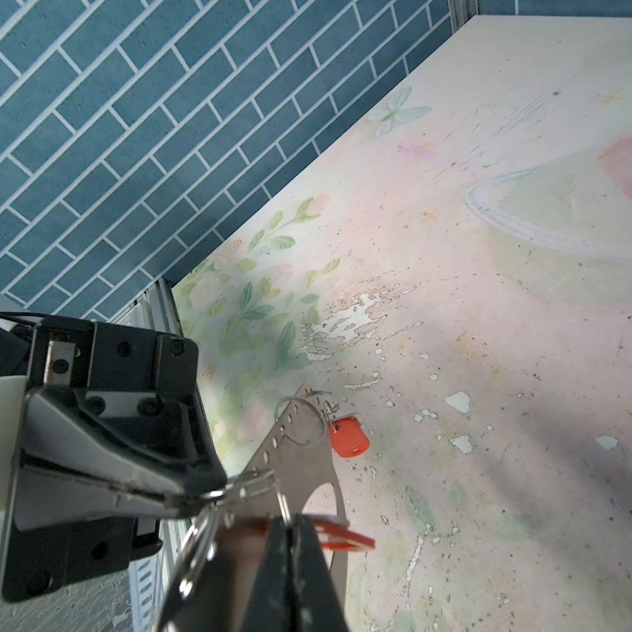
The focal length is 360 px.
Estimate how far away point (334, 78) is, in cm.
63.8
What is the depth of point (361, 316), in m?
0.419
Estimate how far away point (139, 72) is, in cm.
52.5
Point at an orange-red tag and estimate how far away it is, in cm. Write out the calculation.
Location: (351, 444)
Edge pixels: (339, 420), (356, 455)
Span in the image = √((356 - 339)² + (455 - 420)²) = 39 px
Physical span ≈ 3.6 cm
Distance from the camera = focal length × physical span / span in the image = 360 × 3.6 / 39 = 33.2 cm
